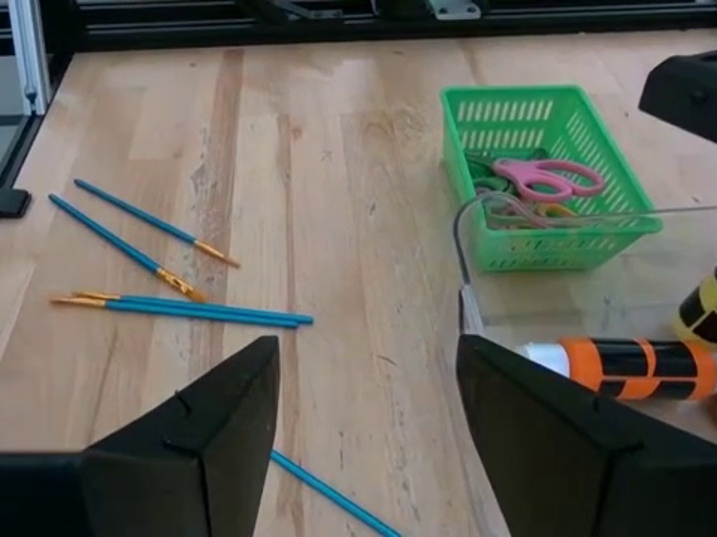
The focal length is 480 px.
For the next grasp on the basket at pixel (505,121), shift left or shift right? right
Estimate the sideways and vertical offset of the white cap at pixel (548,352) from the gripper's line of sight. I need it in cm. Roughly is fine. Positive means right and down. (+12, +8)
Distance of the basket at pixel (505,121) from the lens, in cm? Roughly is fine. 40
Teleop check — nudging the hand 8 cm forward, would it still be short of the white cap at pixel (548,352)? yes
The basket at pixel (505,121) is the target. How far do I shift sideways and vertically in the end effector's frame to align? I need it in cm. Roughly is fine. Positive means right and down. (+14, -3)
